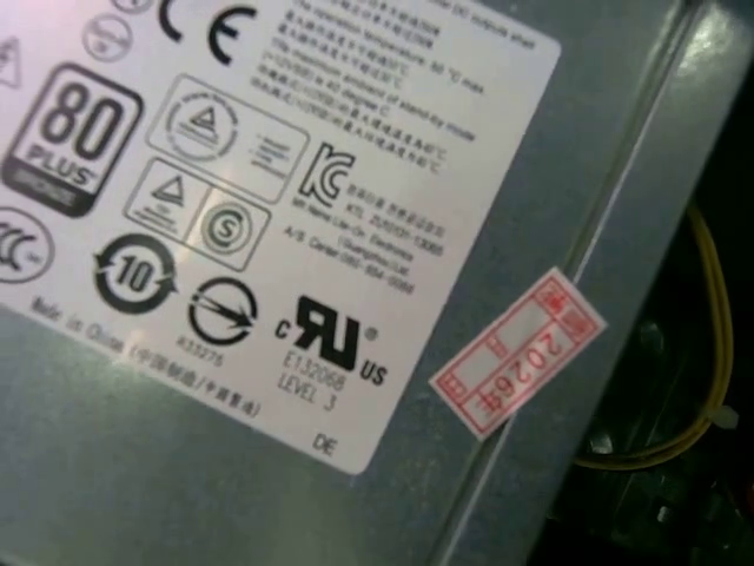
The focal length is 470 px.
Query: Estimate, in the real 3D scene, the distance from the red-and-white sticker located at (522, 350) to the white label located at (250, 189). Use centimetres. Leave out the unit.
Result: 3
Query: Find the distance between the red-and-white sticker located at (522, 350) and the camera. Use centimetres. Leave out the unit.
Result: 4
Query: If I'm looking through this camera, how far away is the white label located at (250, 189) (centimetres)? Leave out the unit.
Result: 4
